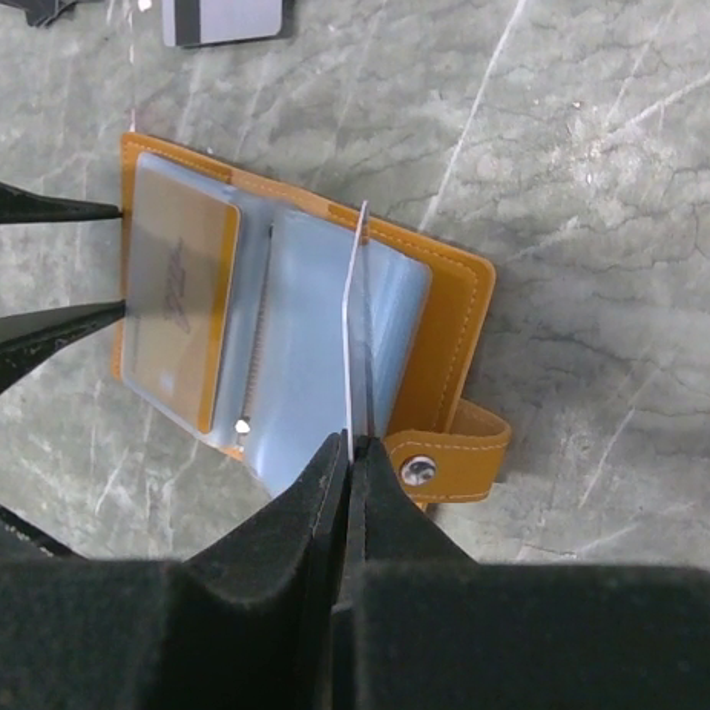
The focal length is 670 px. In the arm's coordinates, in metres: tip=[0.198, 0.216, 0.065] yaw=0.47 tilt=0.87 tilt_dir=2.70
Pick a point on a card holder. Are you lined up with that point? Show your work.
Card holder: at (447, 437)
Going straight down, the gripper lands at: (459, 402)
Error right in the picture ~ 0.006 m
Error up in the picture ~ -0.005 m
Picture right, in the arm's axes = (cos(yaw), sin(yaw)) = (cos(0.47), sin(0.47)) = (0.892, 0.453)
Picture up, in the arm's axes = (-sin(yaw), cos(yaw)) = (-0.453, 0.892)
Move = error right * picture right + error up * picture up = 0.006 * (0.892, 0.453) + (-0.005) * (-0.453, 0.892) = (0.008, -0.002) m
Target = tip + move = (0.198, 0.216) + (0.008, -0.002) = (0.206, 0.214) m
Length of the move = sqrt(0.008**2 + (-0.002)**2) = 0.008 m
Lined up (within 0.02 m)? 0.008 < 0.02, so yes
